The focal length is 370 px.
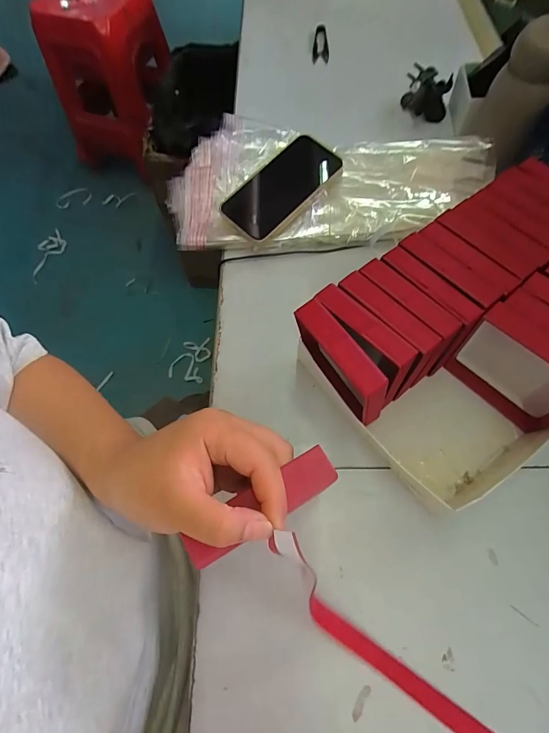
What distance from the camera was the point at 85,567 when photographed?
226mm

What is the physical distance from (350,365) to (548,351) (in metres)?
0.14

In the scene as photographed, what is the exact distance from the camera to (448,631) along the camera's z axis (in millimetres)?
282

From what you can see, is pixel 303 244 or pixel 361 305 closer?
pixel 361 305

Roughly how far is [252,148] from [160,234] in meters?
1.24

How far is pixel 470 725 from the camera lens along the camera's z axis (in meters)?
0.26

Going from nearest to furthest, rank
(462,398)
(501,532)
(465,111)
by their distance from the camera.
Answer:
(501,532) < (462,398) < (465,111)

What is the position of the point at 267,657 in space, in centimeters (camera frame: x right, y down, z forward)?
(-0.5, 21.5, 27.6)

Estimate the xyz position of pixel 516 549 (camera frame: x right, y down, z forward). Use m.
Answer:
(0.197, 0.148, 0.304)

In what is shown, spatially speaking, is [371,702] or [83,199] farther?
[83,199]

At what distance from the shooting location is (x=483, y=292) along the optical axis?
0.965 feet

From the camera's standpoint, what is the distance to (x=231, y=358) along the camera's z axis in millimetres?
520

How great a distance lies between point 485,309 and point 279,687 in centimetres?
31.8

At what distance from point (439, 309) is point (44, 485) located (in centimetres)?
29.4

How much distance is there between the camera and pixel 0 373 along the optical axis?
0.28m

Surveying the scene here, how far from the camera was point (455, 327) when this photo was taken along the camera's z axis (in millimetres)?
281

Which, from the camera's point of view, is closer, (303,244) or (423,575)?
(423,575)

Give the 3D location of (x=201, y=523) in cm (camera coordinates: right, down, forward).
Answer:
(-3.5, 7.5, 18.0)

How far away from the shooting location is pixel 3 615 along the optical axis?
7.36 inches

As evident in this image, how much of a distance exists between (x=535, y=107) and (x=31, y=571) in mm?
613

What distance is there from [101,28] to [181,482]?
165.9 centimetres

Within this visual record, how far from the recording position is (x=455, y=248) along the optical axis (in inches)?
12.51

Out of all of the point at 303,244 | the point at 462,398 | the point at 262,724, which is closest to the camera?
the point at 262,724
